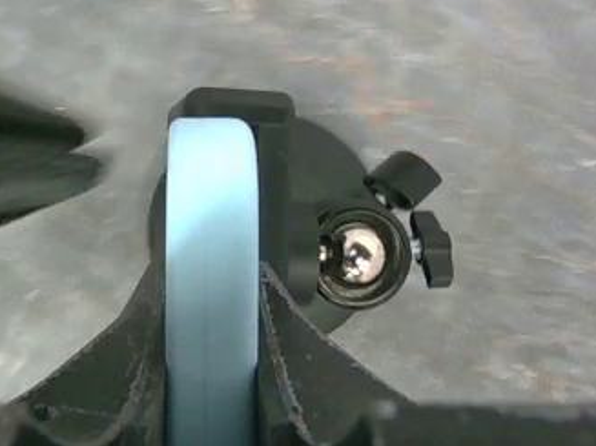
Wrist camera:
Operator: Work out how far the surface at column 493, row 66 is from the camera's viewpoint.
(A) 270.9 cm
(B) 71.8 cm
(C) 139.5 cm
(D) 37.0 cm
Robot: D
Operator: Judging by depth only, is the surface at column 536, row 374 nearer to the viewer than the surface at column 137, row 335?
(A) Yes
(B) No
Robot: B
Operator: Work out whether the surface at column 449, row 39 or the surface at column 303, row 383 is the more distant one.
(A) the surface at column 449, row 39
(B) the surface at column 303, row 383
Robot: A
